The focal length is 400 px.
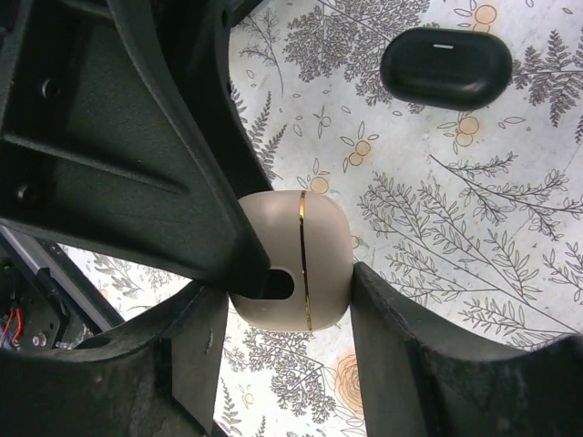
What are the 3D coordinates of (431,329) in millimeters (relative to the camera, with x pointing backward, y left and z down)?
(-83, -30, 24)

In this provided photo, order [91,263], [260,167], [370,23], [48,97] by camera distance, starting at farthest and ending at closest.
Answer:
[91,263]
[370,23]
[260,167]
[48,97]

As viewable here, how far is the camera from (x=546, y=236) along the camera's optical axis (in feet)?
0.650

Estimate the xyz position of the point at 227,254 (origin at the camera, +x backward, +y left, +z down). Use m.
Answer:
(-0.113, 0.018, 0.010)

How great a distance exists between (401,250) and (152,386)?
7.48 inches

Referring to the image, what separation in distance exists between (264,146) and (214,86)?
0.119m

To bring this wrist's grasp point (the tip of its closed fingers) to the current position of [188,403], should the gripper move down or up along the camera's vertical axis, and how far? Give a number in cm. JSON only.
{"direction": "down", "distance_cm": 2.0}

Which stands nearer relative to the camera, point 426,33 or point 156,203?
point 156,203

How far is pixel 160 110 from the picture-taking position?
108mm

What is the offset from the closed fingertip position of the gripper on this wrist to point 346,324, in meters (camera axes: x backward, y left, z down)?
(-0.100, -0.036, 0.047)

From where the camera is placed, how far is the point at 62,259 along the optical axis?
1.304 feet

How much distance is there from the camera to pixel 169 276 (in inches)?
12.71

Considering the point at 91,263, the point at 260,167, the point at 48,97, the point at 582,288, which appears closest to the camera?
the point at 48,97

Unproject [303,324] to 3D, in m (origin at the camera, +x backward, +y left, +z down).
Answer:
(-0.133, -0.004, 0.036)

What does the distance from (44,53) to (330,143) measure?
178 millimetres

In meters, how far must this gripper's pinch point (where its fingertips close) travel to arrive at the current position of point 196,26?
0.105

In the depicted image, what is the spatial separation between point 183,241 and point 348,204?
0.499ft

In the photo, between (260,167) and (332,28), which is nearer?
(260,167)

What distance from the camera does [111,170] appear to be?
0.356 ft

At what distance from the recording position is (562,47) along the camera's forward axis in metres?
0.196

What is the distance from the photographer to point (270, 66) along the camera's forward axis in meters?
0.278

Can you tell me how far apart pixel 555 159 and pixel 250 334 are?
0.709ft

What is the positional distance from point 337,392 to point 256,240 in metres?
0.176

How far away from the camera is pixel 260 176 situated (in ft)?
0.539

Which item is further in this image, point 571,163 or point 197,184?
point 571,163

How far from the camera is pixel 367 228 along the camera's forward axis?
0.243m

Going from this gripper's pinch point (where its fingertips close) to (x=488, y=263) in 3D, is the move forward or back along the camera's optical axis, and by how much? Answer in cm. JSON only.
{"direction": "forward", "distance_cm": 6.2}
